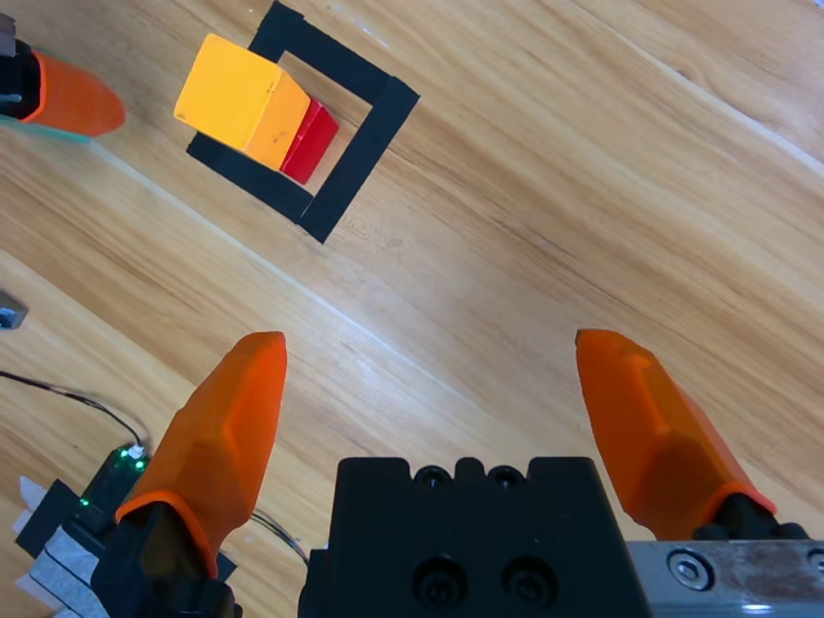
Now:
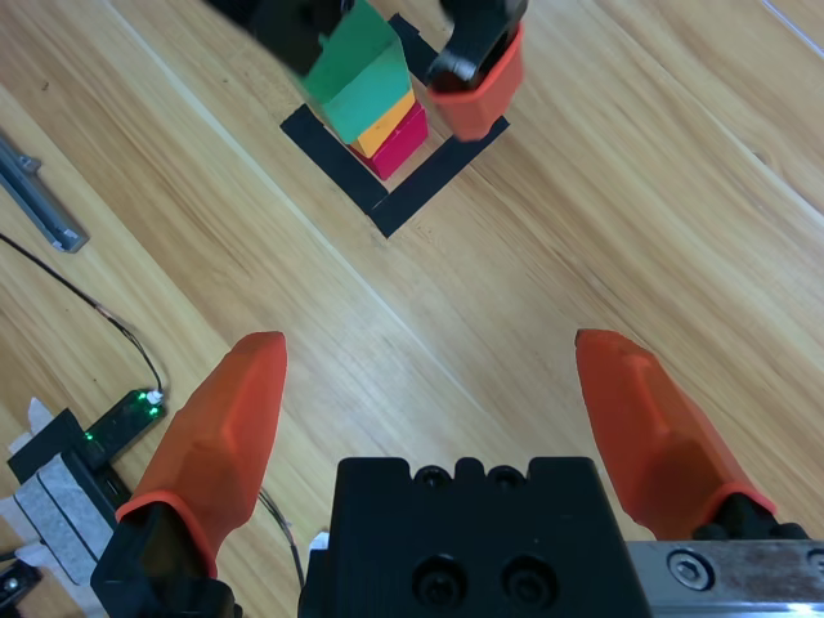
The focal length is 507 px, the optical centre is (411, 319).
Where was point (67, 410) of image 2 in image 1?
[58, 480]
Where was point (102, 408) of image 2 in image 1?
[90, 472]
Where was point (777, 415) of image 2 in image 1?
[743, 334]
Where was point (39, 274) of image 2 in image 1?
out of view
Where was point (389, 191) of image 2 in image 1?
[313, 194]
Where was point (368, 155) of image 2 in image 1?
[277, 166]
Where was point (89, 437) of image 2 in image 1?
[85, 502]
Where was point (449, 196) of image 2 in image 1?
[375, 186]
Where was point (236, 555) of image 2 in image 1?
[255, 578]
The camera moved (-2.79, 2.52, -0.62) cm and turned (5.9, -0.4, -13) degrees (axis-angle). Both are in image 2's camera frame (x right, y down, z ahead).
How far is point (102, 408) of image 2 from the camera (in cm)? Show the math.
In image 1: (90, 472)
Lens distortion: small
With the camera's turn undone = (90, 472) rotated by (-5.9, 0.4, 13) degrees = (53, 451)
Shift in x = 53 - 102 = -49 px
Pixels from centre = 53 - 411 = -358 px
Depth = (focal length × move right - pixels from centre × move ahead) / shift = (507 × (-2.79) - (-358) × (-0.62)) / (-49) = (-1414.53 - 221.96) / (-49) = -1636.49 / (-49) = 33.4 cm
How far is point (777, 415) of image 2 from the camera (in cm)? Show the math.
In image 1: (743, 334)
Lens distortion: small
With the camera's turn undone = (743, 334) rotated by (-5.9, 0.4, 13) degrees = (735, 463)
Shift in y = 463 - 415 = 48 px
Pixels from centre = 463 - 319 = 144 px
Depth = (focal length × move down - pixels from centre × move ahead) / shift = (507 × 2.52 - 144 × (-0.62)) / 48 = (1277.64 - (-89.28)) / 48 = 1366.92 / 48 = 28.5 cm
